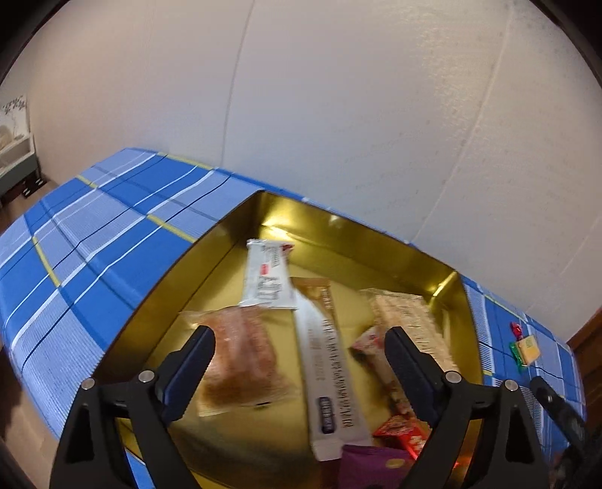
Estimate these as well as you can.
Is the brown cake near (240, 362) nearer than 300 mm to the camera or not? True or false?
true
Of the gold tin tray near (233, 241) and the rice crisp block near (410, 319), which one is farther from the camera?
gold tin tray
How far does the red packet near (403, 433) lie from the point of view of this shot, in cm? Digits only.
12.8
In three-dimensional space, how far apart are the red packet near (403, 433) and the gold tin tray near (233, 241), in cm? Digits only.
25.4
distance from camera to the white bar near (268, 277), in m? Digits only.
0.225
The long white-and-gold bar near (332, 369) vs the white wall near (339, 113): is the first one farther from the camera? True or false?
false
